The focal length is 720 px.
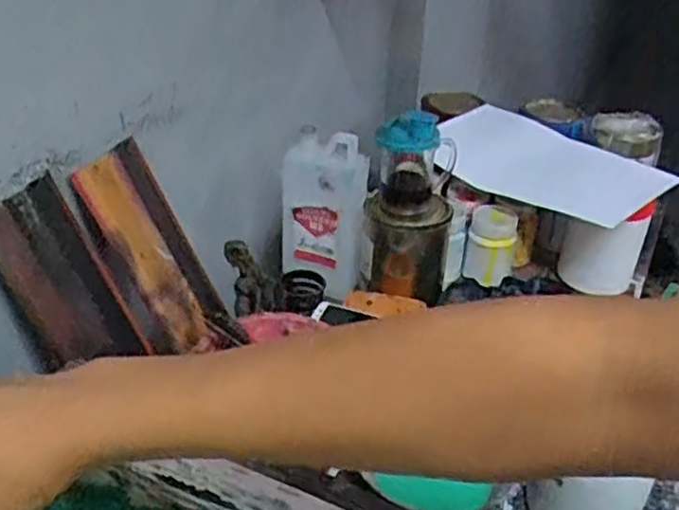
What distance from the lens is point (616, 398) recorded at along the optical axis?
271 mm

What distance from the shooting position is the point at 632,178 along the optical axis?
98.2cm

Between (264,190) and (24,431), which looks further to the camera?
(264,190)

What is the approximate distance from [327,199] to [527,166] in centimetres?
34.1

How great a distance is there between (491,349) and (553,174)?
0.80 metres

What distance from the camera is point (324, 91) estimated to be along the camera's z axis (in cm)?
105.8

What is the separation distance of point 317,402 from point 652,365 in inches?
5.34

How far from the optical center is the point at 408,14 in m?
1.10

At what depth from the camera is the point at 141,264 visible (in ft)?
2.29

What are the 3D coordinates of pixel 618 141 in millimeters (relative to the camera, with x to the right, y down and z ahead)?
(409, -166, 1032)

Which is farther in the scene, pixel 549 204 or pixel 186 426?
pixel 549 204

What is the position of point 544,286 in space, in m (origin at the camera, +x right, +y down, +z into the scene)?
(0.261, 0.040, 0.903)

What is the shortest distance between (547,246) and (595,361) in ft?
2.46

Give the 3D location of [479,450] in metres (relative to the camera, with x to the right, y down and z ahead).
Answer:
(0.058, 0.081, 0.294)

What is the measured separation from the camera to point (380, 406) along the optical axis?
30.1cm

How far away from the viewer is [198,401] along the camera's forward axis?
318mm

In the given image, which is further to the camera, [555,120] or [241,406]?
[555,120]

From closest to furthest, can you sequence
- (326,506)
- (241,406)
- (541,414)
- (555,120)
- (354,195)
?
1. (541,414)
2. (241,406)
3. (326,506)
4. (354,195)
5. (555,120)

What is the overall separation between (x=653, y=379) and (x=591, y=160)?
0.79 m

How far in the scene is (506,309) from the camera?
0.29m

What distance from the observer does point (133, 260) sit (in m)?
0.69

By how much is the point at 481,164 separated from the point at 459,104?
0.476 feet

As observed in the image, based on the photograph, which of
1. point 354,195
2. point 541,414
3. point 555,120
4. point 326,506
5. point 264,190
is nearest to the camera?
point 541,414
